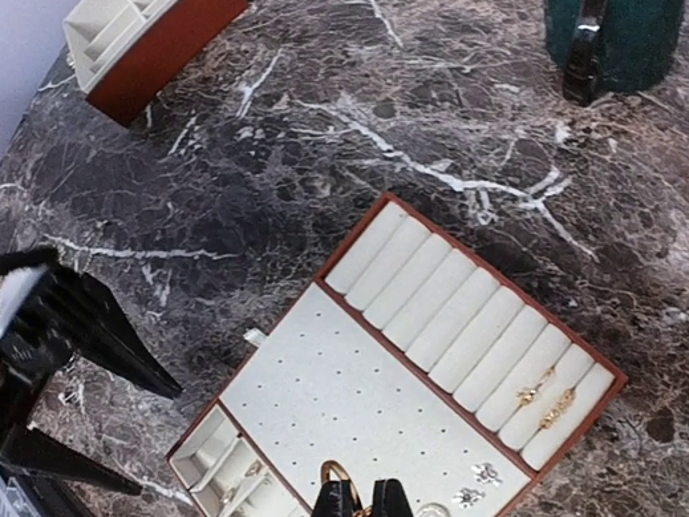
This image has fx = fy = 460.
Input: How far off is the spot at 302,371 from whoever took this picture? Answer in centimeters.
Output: Around 23.2 cm.
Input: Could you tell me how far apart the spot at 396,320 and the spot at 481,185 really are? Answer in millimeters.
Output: Around 93 mm.
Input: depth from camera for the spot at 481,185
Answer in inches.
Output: Around 9.8 in.
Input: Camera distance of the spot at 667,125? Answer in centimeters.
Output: Around 21.2 cm.
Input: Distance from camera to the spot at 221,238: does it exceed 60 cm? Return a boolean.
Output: False
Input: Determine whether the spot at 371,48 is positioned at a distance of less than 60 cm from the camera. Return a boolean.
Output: True
